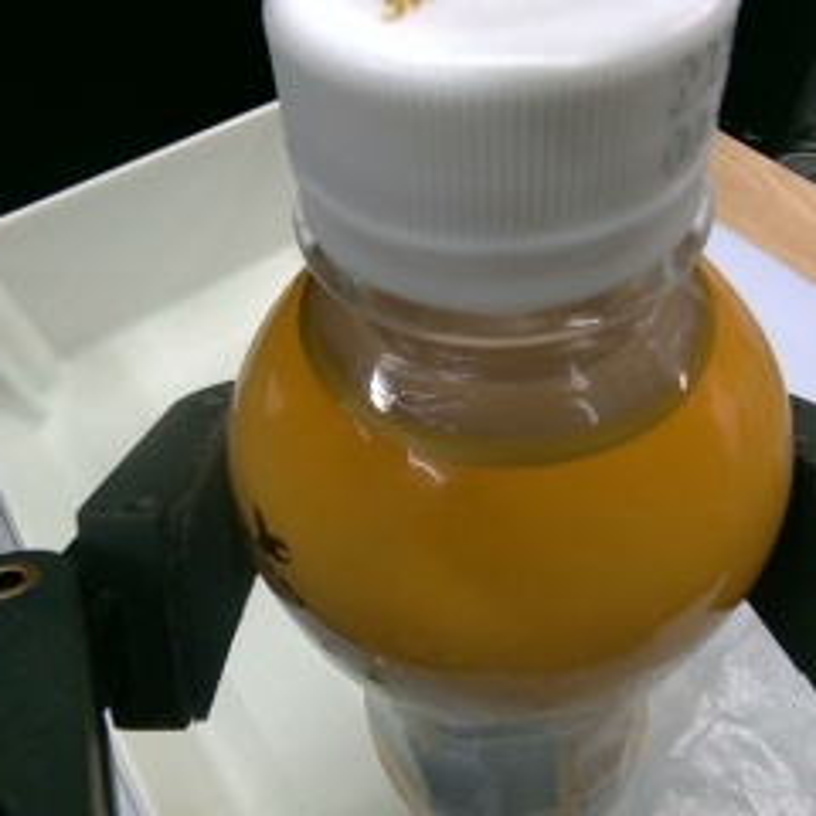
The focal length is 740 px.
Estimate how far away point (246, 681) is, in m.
0.27
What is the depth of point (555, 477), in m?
0.07
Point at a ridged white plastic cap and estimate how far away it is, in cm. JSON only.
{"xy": [501, 120], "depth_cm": 4.6}
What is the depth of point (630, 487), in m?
0.07
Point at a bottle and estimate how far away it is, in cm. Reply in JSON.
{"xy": [511, 453], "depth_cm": 6.5}
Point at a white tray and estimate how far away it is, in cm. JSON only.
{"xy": [96, 300], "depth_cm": 35.4}
